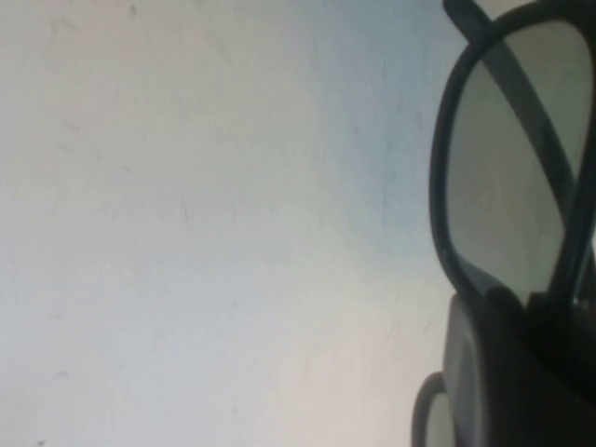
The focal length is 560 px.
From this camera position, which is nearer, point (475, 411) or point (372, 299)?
point (475, 411)

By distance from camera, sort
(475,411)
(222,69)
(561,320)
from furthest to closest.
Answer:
(222,69) → (561,320) → (475,411)

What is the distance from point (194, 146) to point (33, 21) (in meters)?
0.074

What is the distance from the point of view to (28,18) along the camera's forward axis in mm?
213

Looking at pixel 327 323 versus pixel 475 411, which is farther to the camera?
pixel 327 323

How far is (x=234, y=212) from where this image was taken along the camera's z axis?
236 mm

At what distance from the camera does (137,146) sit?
228 millimetres

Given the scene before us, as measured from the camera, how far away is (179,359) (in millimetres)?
254

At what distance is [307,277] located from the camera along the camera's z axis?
0.244 meters

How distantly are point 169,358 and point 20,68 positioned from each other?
0.133 m

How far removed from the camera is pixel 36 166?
0.229m

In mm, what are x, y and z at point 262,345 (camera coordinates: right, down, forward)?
(-15, 50, 253)

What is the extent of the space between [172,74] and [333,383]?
0.151 metres

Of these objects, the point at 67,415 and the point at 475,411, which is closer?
the point at 475,411

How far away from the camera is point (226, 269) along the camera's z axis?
0.243 metres

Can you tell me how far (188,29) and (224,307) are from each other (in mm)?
115

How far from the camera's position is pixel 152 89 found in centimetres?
22.1

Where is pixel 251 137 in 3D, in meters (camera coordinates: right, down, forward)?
(-0.018, -0.039, 0.226)

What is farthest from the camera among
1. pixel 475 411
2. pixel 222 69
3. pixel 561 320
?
pixel 222 69

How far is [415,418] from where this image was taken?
0.862ft

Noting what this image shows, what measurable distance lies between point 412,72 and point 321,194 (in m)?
0.059

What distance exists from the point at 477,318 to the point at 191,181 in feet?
0.509

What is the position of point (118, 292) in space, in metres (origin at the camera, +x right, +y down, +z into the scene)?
(-0.077, 0.025, 0.245)
